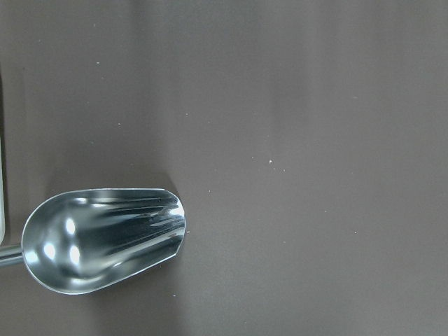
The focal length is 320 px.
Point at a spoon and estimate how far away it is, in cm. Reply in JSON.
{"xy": [87, 239], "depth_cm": 30.8}
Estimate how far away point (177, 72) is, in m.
0.325
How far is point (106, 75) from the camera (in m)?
0.323
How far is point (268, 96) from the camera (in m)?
0.329
